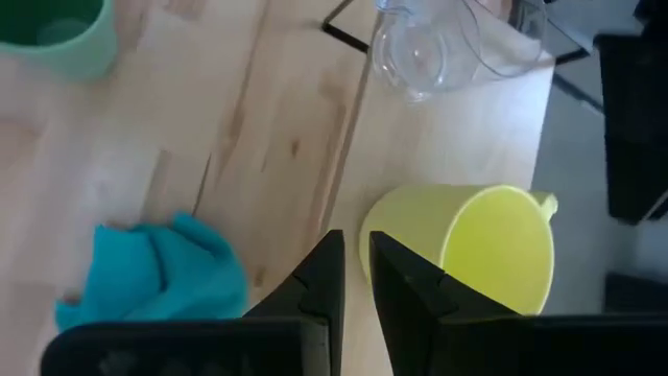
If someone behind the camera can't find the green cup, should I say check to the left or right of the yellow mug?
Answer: left
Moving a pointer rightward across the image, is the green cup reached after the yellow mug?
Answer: no
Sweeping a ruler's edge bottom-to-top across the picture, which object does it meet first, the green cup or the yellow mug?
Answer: the yellow mug
